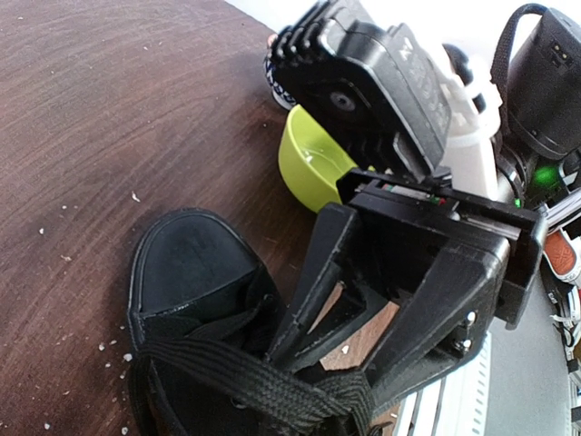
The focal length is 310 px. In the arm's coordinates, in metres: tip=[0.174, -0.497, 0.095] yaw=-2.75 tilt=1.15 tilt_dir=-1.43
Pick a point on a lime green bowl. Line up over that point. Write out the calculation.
Lime green bowl: at (313, 170)
Going straight down, the gripper lands at: (301, 385)
Error right in the picture ≈ 0.023 m
Error up in the picture ≈ 0.141 m
Picture right, in the arm's axes = (cos(yaw), sin(yaw)) = (cos(-2.75), sin(-2.75)) = (-0.924, -0.382)
Picture up, in the arm's axes = (-sin(yaw), cos(yaw)) = (0.382, -0.924)
Move = error right · picture right + error up · picture up = 0.023 · (-0.924, -0.382) + 0.141 · (0.382, -0.924) = (0.033, -0.139) m
Target = tip + move = (0.174, -0.497) + (0.033, -0.139) = (0.207, -0.636) m
Length of the move = √(0.033² + (-0.139)²) = 0.143 m
Already lined up (within 0.02 m)? 0.143 ≥ 0.02, so no
